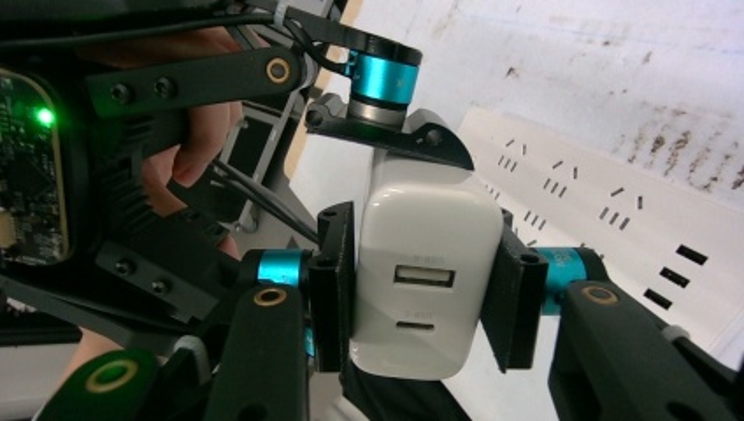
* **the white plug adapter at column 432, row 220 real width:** 1.2 in.
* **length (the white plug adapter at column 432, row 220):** 2.1 in.
